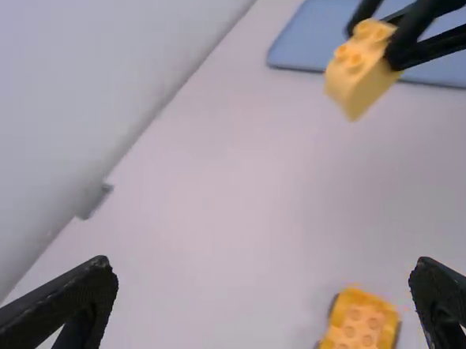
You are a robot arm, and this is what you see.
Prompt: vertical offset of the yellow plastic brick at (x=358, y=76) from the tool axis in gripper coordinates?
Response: 44 millimetres up.

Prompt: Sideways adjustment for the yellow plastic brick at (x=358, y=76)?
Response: 49 millimetres right.

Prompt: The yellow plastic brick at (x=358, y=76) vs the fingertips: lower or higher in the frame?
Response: Higher.

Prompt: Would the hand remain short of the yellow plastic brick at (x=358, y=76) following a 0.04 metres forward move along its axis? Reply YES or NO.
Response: YES

